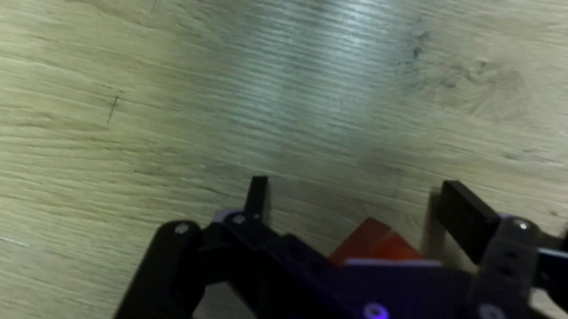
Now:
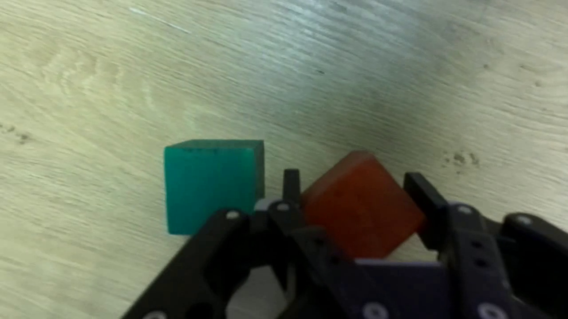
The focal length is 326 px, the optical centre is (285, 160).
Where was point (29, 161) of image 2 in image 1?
out of view
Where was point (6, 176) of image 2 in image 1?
out of view
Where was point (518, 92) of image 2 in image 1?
hidden
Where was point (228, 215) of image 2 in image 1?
on the gripper
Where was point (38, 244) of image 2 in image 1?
out of view
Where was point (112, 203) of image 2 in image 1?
out of view
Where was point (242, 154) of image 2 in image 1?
out of view
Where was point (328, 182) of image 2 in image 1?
moved
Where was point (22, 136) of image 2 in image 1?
out of view
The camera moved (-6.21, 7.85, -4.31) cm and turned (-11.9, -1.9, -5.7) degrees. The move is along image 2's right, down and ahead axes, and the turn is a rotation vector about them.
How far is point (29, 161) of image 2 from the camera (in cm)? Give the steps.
Match in image 1: out of view, so can't triangulate
Depth by eye ≈ 22.7 cm
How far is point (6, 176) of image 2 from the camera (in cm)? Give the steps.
Match in image 1: out of view, so can't triangulate
Depth by eye ≈ 22.9 cm
